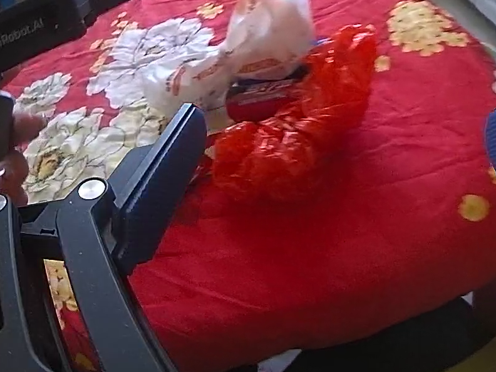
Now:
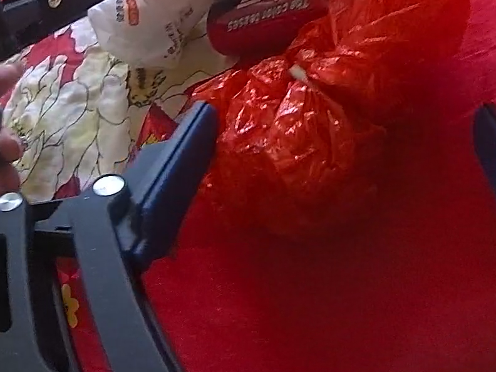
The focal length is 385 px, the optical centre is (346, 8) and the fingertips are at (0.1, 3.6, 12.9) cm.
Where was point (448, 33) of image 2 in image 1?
[357, 117]
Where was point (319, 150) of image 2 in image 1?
[302, 159]
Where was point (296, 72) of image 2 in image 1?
[286, 125]
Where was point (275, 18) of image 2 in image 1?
[266, 101]
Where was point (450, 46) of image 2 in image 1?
[357, 123]
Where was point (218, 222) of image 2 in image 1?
[239, 197]
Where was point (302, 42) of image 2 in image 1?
[286, 113]
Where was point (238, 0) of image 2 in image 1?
[244, 89]
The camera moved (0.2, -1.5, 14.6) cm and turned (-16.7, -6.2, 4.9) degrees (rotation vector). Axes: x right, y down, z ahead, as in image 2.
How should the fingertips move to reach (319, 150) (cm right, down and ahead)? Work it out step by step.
Match in image 1: (302, 159)
Lens distortion: too large to triangulate
Estimated depth ~ 9.7 cm
Right of the camera ~ -0.7 cm
Down from the camera ~ 3.8 cm
From the fingertips = (right, down, depth) - fingertips = (-0.7, 3.8, 9.7) - (0.1, 3.6, 12.9) = (-0.8, 0.2, -3.2) cm
If I closed now, would that point be between the fingertips? maybe
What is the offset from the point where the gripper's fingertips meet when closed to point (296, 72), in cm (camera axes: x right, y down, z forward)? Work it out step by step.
Match in image 1: (286, 125)
Lens distortion: too large to triangulate
Estimated depth ~ 11.2 cm
Right of the camera = (x - centre x) * depth / focal length = (296 - 346) * 11.2 / 385 = -1.5 cm
Down from the camera = (y - centre y) * depth / focal length = (72 - 8) * 11.2 / 385 = 1.9 cm
From the fingertips = (right, down, depth) - fingertips = (-1.5, 1.9, 11.2) - (0.1, 3.6, 12.9) = (-1.6, -1.7, -1.7) cm
If I closed now, would that point be between the fingertips? no
